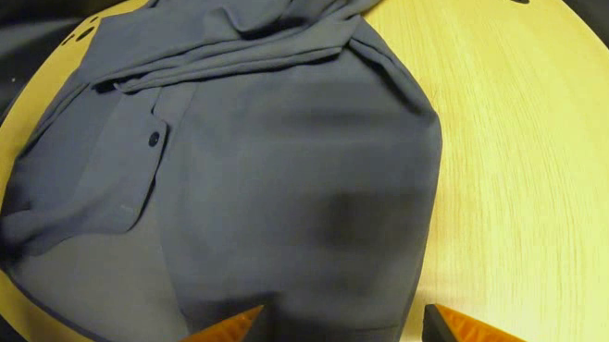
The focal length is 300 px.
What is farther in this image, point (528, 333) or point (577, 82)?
point (577, 82)

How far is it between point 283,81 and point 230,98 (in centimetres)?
5.0

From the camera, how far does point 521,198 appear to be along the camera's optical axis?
0.173 m

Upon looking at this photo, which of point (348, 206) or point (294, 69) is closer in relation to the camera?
point (348, 206)

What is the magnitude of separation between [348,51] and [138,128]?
0.218 meters

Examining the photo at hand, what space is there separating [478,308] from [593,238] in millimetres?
124

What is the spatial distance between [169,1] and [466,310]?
2.005 feet

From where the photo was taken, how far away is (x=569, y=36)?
252 millimetres

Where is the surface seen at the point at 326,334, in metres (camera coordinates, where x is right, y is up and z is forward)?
(0.010, -0.110, 0.151)

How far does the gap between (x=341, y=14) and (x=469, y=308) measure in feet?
0.985

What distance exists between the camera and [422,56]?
25.4 centimetres

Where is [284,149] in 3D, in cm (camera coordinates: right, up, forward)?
(-1.5, 1.8, 22.0)

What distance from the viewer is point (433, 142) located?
20.1cm

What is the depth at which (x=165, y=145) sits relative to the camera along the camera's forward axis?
0.242 m

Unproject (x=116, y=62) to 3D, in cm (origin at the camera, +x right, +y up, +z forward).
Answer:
(-22.8, 14.7, 27.8)

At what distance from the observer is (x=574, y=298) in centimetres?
12.7

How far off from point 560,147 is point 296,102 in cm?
23.4

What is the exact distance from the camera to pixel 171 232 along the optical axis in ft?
0.666

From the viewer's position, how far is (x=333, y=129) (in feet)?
0.725

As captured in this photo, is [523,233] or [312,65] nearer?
[523,233]

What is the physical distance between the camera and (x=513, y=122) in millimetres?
204
